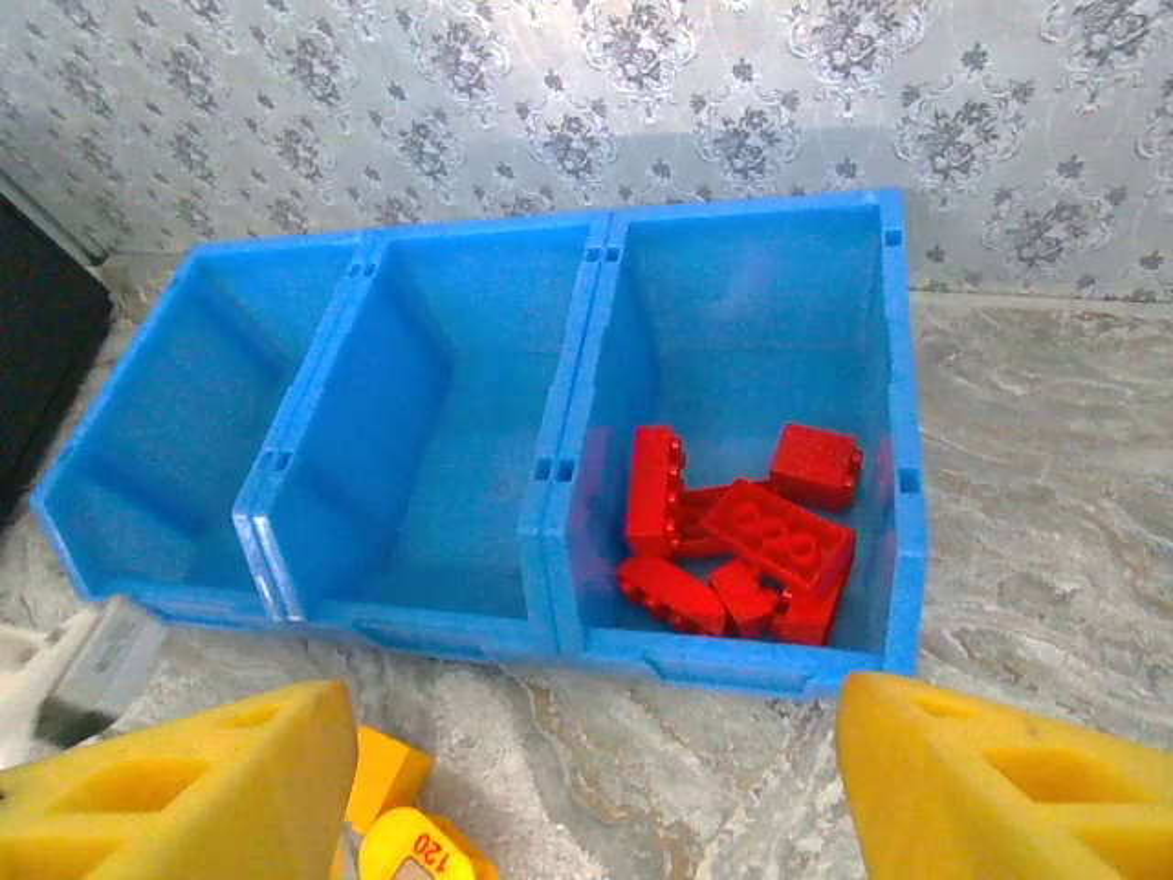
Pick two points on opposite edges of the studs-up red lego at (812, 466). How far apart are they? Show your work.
Physical size ≈ 4.5 cm
Edges: (773, 456), (858, 478)
Size in pixels = √((858 - 773)² + (478 - 456)²) = 88 px
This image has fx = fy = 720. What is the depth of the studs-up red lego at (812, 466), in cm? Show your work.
Distance = focal length · physical size / size in pixels = 720 · 4.5 / 88 = 36.8 cm
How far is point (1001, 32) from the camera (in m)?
0.342
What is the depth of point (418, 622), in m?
0.359
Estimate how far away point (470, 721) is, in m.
0.383
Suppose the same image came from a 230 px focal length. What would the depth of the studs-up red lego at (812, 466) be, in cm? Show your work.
Distance = focal length · physical size / size in pixels = 230 · 4.5 / 88 = 11.8 cm
